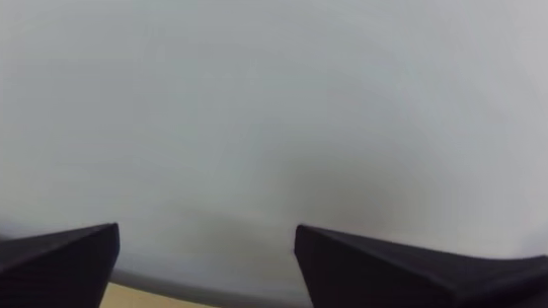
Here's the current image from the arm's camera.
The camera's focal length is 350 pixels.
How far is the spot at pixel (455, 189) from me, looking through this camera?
24.3 centimeters
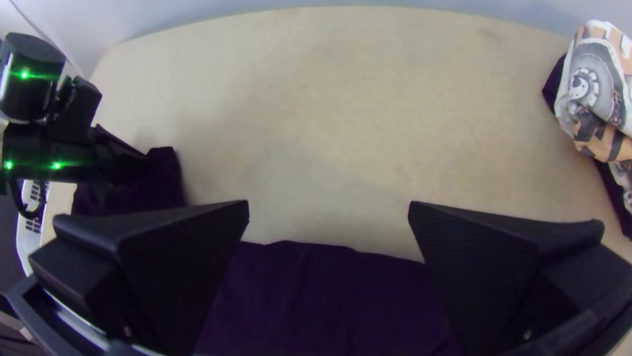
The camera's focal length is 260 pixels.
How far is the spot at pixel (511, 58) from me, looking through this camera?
24.1 centimeters
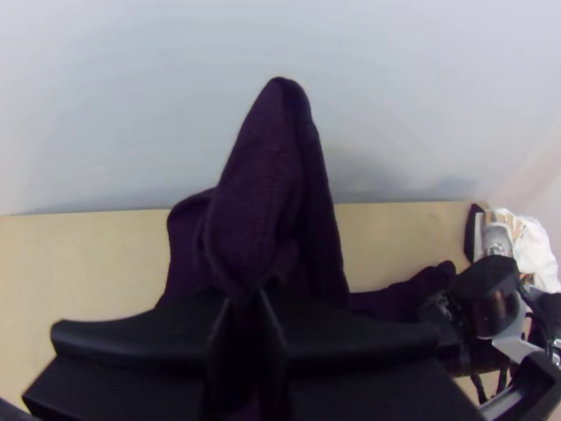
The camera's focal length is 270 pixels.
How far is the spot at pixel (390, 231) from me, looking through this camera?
47.4 centimeters
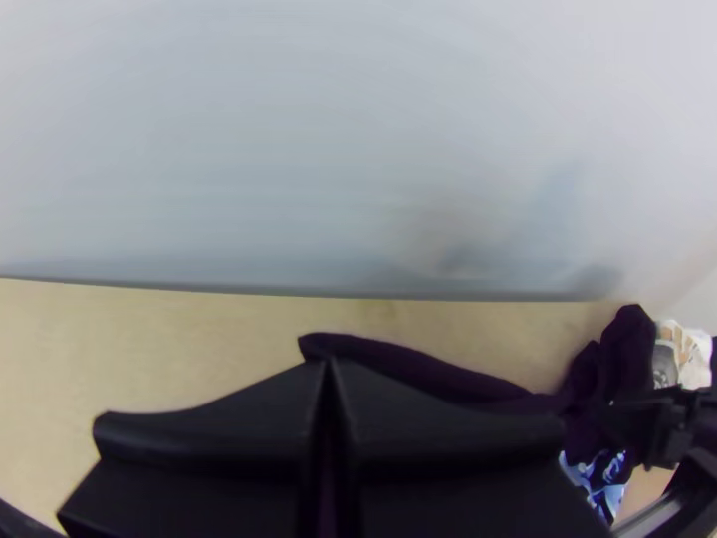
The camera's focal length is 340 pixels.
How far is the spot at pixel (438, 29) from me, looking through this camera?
17.2 centimeters
